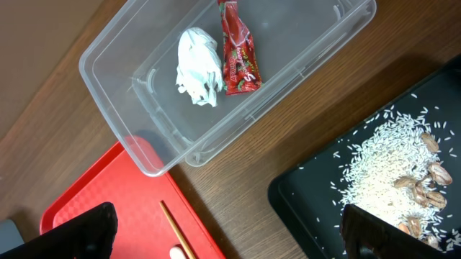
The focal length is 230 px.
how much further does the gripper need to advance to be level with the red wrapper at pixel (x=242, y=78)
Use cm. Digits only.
23.9
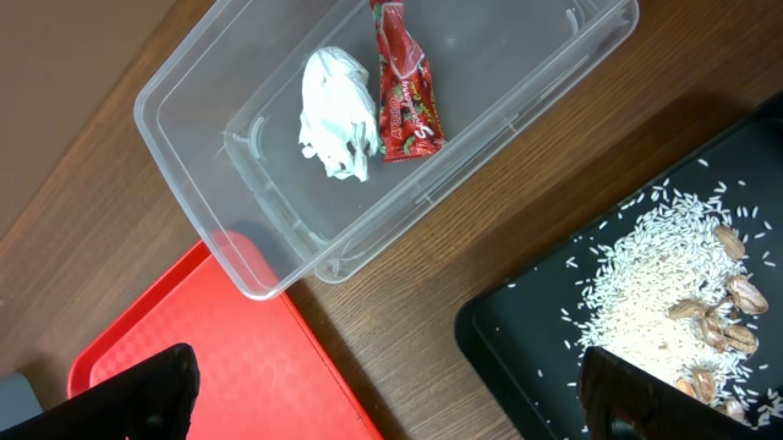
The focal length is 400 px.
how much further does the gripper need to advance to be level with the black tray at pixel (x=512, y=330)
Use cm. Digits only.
17.1
